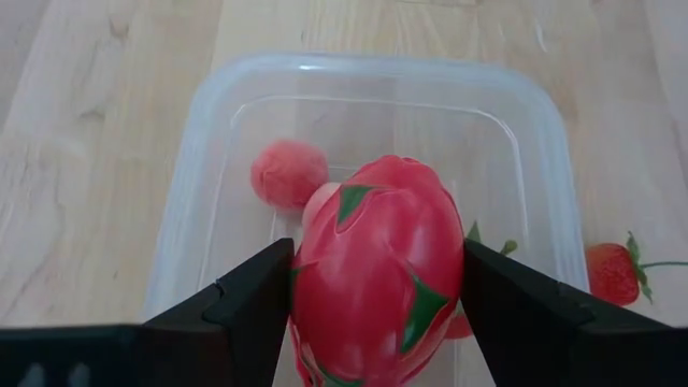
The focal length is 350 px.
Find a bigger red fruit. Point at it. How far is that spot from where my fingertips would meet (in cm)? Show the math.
Where the fingertips would meet: at (379, 257), depth ≈ 11.0 cm
Bigger red fruit: at (378, 272), depth ≈ 8.3 cm
Ahead = object depth - fingertip depth = 8.3 - 11.0 = -2.7 cm
Right of the fingertips ≈ -0.2 cm
Down from the fingertips ≈ -0.1 cm
Total distance = sqrt(ahead^2 + right^2 + down^2) = sqrt((-2.7)^2 + (-0.2)^2 + (-0.1)^2) = 2.7 cm
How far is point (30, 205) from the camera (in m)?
0.156
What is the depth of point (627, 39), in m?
0.187
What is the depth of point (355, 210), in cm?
8.9
